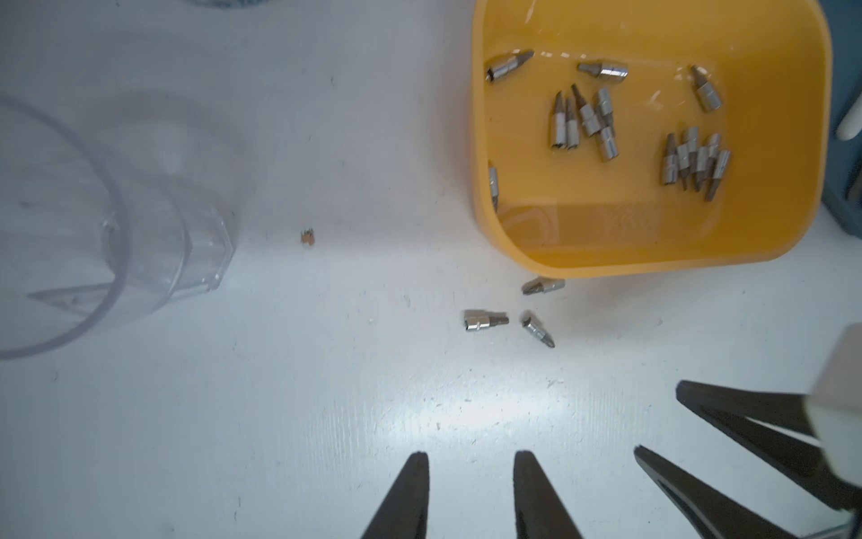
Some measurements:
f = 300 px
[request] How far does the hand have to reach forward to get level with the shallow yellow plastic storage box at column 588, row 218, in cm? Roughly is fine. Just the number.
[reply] 18
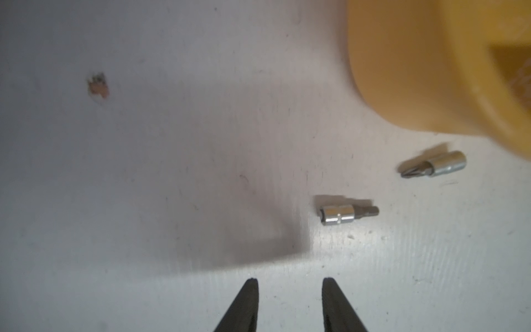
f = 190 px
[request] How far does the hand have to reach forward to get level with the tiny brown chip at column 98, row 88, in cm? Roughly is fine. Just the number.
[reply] 3
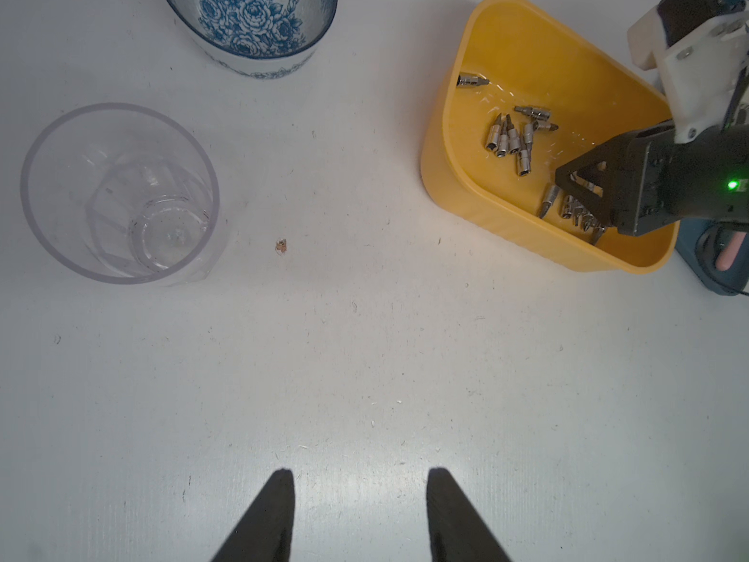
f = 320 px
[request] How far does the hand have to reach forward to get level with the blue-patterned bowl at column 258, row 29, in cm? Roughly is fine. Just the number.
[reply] 25
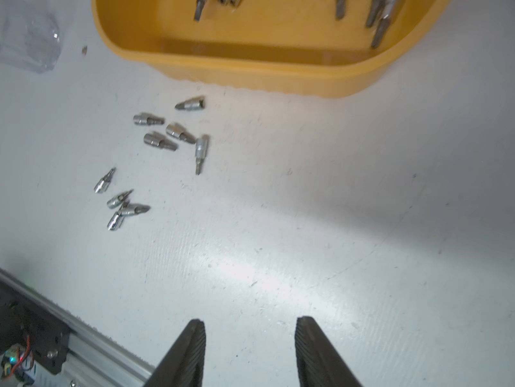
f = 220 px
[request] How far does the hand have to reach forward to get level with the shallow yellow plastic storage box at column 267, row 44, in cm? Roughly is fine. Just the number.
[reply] 16
